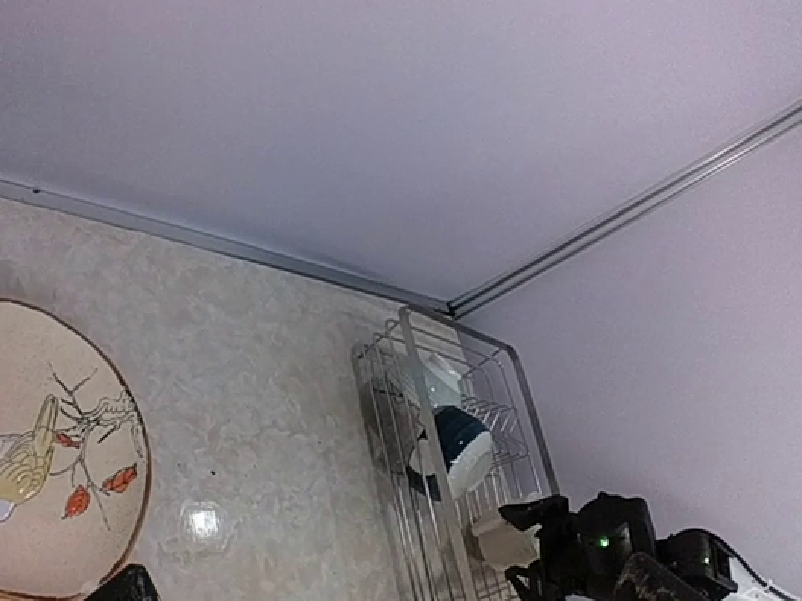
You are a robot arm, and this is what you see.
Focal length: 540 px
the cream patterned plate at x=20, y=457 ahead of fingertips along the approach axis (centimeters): 15.8
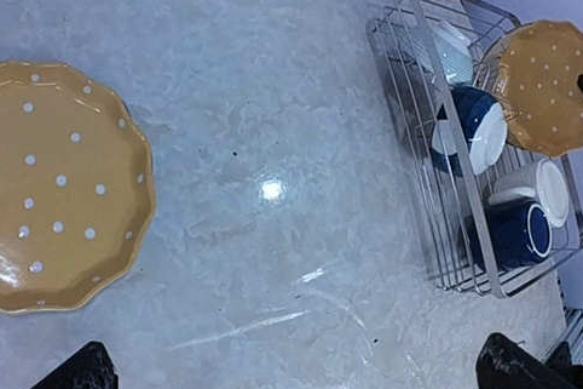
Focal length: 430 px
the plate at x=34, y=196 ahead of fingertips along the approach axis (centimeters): 17.4
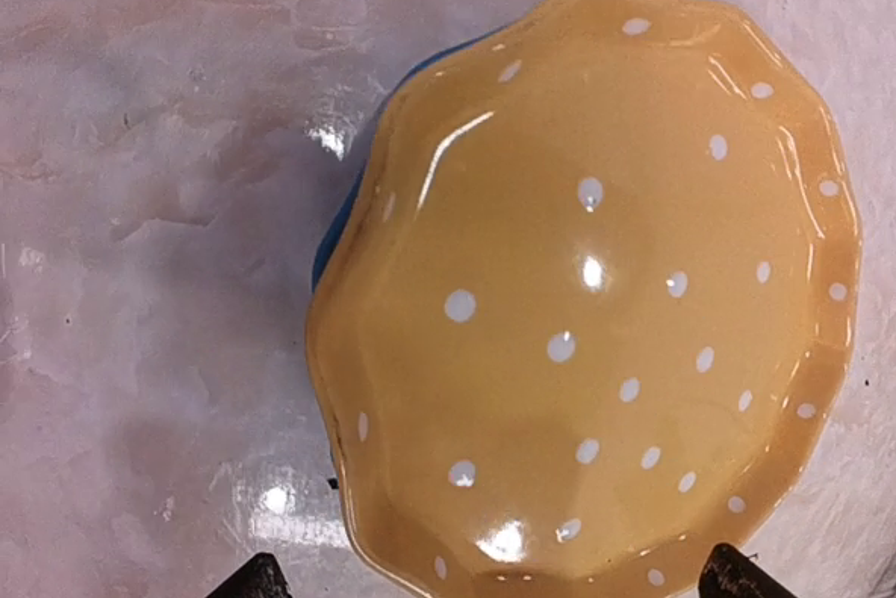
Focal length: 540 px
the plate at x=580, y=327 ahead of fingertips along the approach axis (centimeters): 6.0
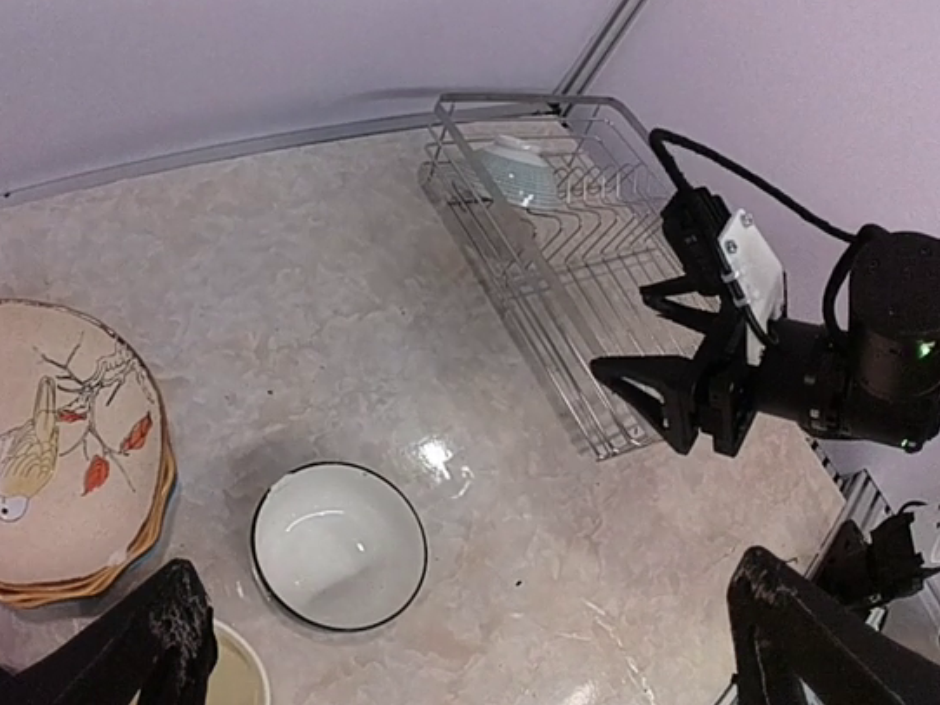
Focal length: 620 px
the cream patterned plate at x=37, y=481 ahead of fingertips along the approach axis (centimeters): 15.8
